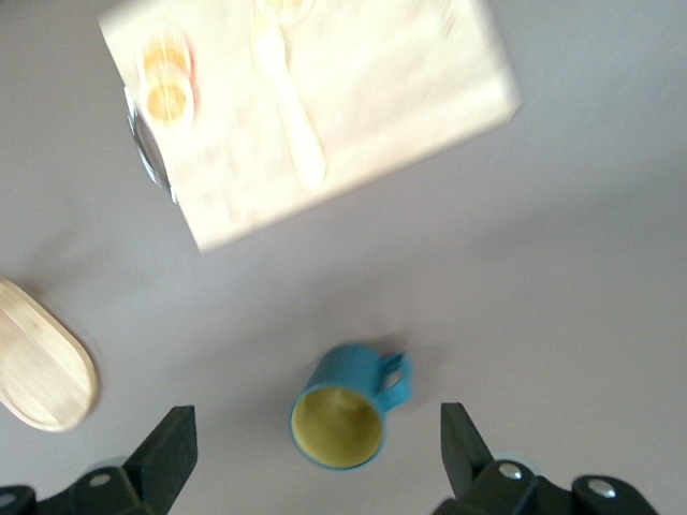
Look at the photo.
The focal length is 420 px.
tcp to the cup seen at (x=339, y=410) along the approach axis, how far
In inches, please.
9.1 in

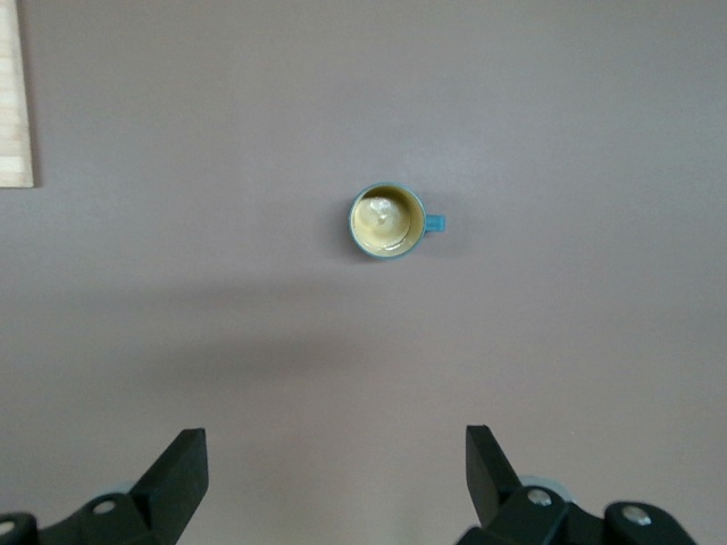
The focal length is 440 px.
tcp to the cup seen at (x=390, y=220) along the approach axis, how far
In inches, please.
15.9 in

